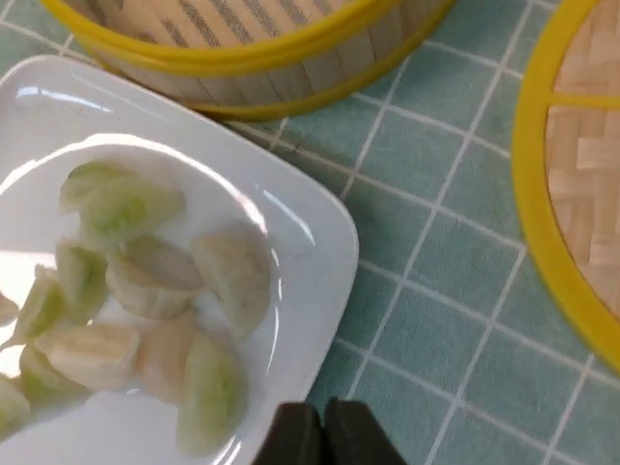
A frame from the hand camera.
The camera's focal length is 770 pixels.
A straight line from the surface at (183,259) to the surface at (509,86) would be 8 inches long.
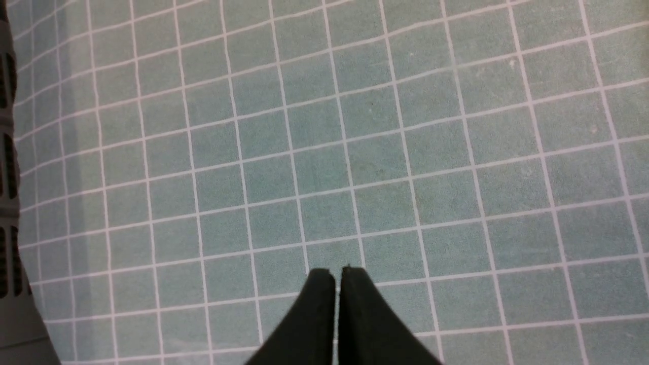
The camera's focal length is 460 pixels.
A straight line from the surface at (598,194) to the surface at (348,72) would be 8 inches long.
